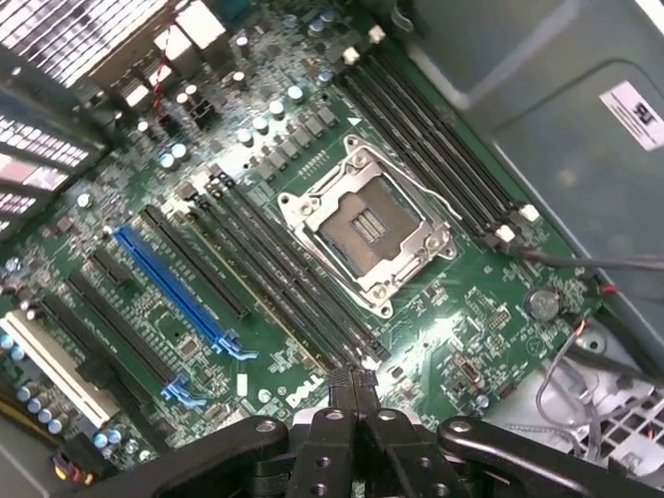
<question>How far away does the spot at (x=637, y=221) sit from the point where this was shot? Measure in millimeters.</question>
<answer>214 mm</answer>
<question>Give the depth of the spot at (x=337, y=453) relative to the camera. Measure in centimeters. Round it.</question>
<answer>9 cm</answer>
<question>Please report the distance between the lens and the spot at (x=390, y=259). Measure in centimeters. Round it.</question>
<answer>27 cm</answer>
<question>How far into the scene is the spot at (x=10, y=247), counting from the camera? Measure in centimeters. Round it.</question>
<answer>26 cm</answer>
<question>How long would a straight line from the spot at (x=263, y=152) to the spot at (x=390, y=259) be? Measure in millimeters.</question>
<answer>105 mm</answer>
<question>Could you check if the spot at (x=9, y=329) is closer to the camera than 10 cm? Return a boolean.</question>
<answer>false</answer>
